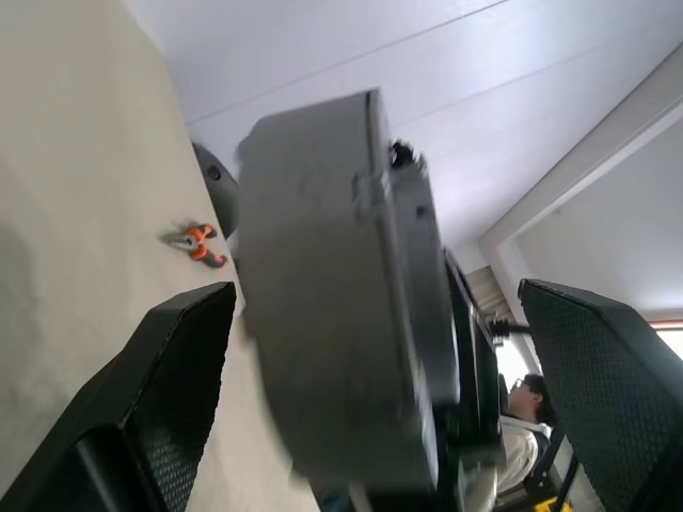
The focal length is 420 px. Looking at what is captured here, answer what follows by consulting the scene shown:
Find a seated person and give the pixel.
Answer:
(522, 428)

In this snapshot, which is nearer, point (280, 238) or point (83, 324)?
point (280, 238)

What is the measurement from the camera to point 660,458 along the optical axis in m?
0.06

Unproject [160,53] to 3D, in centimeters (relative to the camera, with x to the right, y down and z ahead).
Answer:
(-28.9, -32.9, 65.1)

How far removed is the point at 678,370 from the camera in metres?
0.06

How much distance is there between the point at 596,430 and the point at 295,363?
5.5 cm

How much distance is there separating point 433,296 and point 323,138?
0.04 m

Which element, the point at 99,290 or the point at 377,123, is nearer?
the point at 377,123

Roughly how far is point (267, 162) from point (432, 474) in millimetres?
71

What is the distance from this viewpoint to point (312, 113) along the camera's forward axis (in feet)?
0.28

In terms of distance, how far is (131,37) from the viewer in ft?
1.79

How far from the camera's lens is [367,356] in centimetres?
7.3

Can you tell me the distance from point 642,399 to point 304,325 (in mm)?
54

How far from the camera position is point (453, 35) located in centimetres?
85.1

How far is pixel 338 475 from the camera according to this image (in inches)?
3.21

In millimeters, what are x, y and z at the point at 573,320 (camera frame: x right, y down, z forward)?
(45, 12, 81)

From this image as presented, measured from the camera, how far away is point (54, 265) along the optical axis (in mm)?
235

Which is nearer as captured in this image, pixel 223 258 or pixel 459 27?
pixel 223 258
